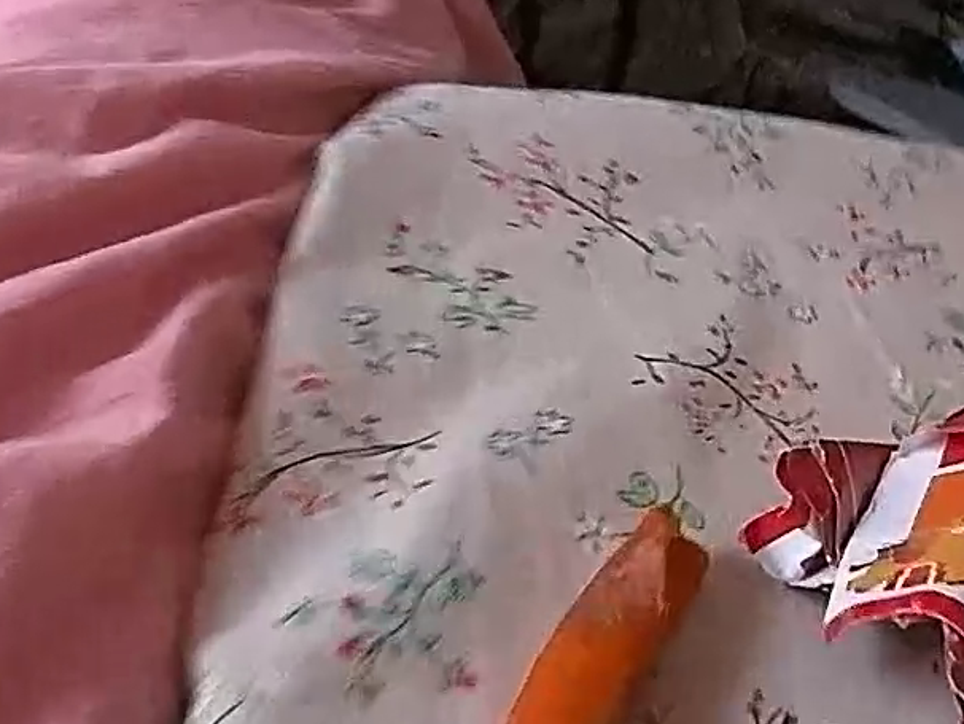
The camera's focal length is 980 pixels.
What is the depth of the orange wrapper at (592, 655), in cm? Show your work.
Real span ≈ 2.1 cm
Endpoints: (553, 630), (643, 688)
Span in the image = √((643 − 553)² + (688 − 630)²) = 107 px
Distance = focal length × real span / span in the image = 980 × 2.1 / 107 = 19.2 cm
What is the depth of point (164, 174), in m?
0.265
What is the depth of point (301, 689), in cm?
18.4
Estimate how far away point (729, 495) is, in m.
0.224
